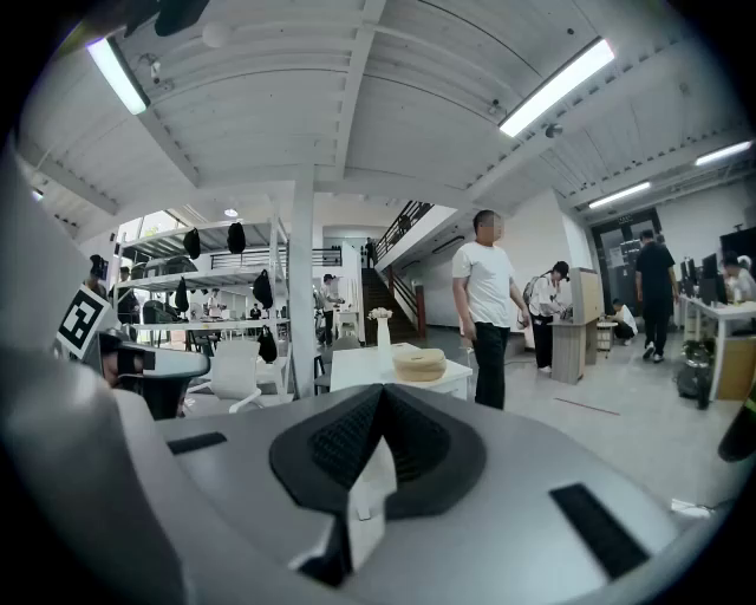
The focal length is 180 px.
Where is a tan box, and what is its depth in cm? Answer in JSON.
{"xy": [419, 363], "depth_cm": 65.0}
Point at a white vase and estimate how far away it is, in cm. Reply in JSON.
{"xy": [382, 326], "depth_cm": 126.5}
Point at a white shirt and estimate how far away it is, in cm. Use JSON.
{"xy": [487, 310], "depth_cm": 113.9}
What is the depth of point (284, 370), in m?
1.536
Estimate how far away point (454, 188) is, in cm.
239.4
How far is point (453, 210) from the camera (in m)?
2.753
